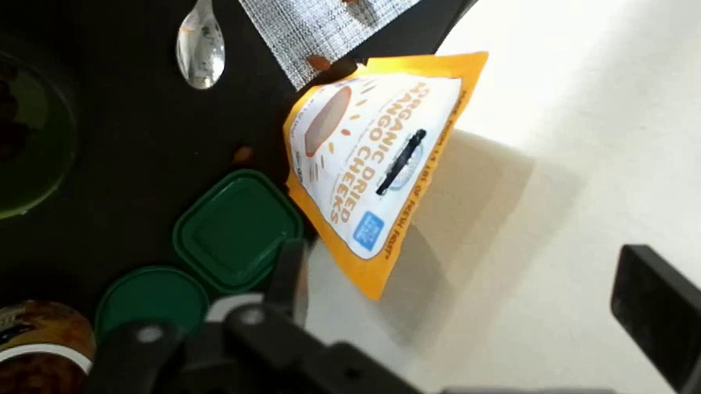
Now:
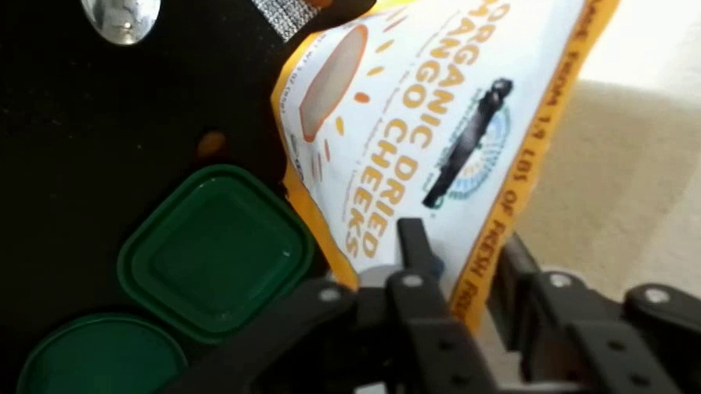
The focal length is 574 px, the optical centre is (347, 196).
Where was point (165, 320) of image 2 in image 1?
[198, 272]
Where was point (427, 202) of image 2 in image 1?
[378, 191]
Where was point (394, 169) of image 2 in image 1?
[362, 174]
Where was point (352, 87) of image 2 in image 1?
[340, 125]
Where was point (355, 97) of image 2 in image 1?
[341, 131]
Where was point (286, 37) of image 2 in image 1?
[298, 88]
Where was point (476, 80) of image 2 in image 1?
[408, 129]
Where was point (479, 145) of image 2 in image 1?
[407, 163]
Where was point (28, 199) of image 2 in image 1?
[123, 182]
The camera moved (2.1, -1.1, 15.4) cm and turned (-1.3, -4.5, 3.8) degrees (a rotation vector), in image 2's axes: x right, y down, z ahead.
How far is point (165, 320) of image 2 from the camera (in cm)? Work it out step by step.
Same point in image 1: (198, 272)
Lens distortion: small
With the camera's turn undone = (198, 272) rotated by (1.3, 4.5, -3.8) degrees = (250, 266)
Disparity in x = 250 - 165 = 85 px
Pixels from centre = 250 - 347 = -97 px
Depth = (focal length × move right - pixels from centre × move ahead) / disparity = (574 × 2.1 - (-97) × 15.4) / 85 = (1205.4 - (-1493.8)) / 85 = 2699.2 / 85 = 31.8 cm
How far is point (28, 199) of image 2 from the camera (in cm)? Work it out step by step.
Same point in image 1: (123, 182)
Lens distortion: small
With the camera's turn undone = (123, 182) rotated by (1.3, 4.5, -3.8) degrees = (173, 183)
Disparity in x = 173 - 28 = 145 px
Pixels from centre = 173 - 347 = -174 px
Depth = (focal length × move right - pixels from centre × move ahead) / disparity = (574 × 2.1 - (-174) × 15.4) / 145 = (1205.4 - (-2679.6)) / 145 = 3885 / 145 = 26.8 cm
